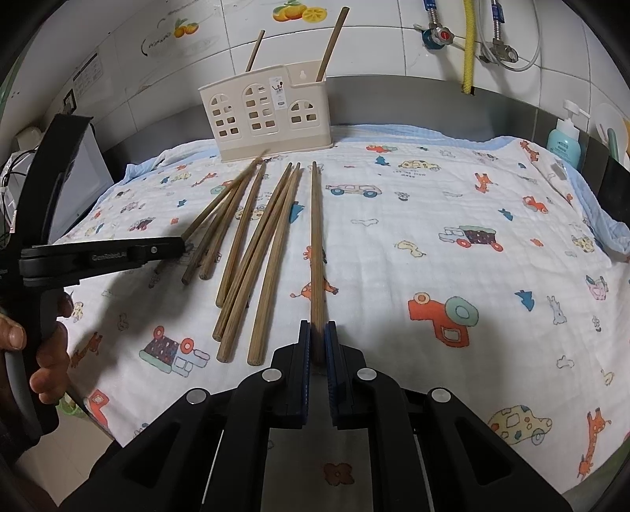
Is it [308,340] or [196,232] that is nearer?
[308,340]

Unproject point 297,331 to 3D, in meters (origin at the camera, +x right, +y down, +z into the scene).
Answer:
(-0.009, 0.035, 0.132)

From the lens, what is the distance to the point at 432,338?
0.115 m

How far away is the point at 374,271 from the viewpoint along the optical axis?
15.4 centimetres

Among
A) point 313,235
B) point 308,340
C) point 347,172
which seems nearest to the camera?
point 308,340

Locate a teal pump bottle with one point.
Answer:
[565,138]

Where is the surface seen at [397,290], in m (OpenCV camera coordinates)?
(0.051, 0.013, 0.141)

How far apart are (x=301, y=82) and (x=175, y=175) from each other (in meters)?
0.276

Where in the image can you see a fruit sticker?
(299, 14)

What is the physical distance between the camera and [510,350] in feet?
0.320

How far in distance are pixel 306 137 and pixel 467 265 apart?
0.287m

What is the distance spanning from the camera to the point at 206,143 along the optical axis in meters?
0.425

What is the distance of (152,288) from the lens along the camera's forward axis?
173 mm

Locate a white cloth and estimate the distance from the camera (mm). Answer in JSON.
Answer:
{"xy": [452, 205], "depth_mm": 197}

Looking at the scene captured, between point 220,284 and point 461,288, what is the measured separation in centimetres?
16.0

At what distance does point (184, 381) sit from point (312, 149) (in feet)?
1.099

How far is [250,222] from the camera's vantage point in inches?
8.41

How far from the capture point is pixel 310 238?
186 millimetres

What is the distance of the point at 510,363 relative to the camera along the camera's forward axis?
0.303 ft

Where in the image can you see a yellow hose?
(468, 47)

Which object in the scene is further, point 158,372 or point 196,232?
point 196,232
